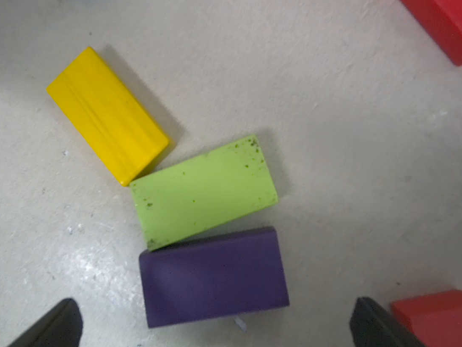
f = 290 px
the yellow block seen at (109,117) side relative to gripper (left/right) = Left.
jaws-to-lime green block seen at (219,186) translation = Right 0 mm, up 21 mm, forward 44 mm.
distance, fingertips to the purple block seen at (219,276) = 28 mm.
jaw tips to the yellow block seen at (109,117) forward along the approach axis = 64 mm.
